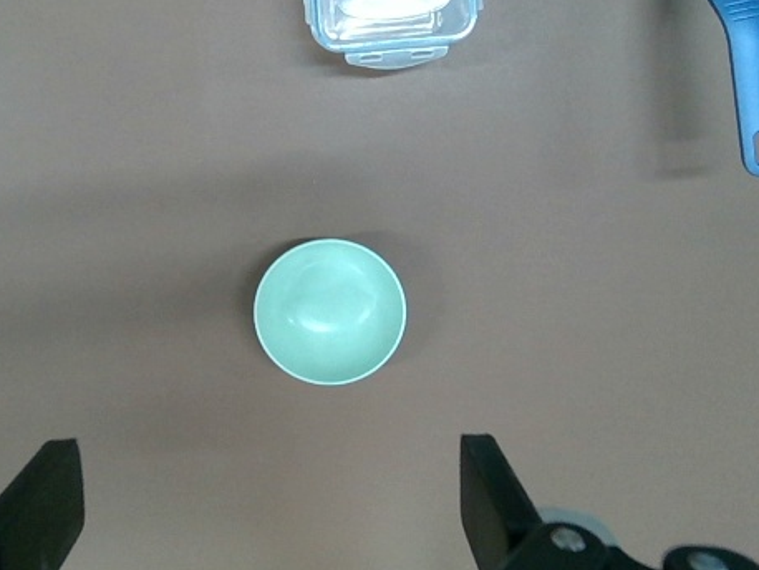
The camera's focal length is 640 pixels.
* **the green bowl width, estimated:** 0.138 meters
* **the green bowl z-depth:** 0.602 meters
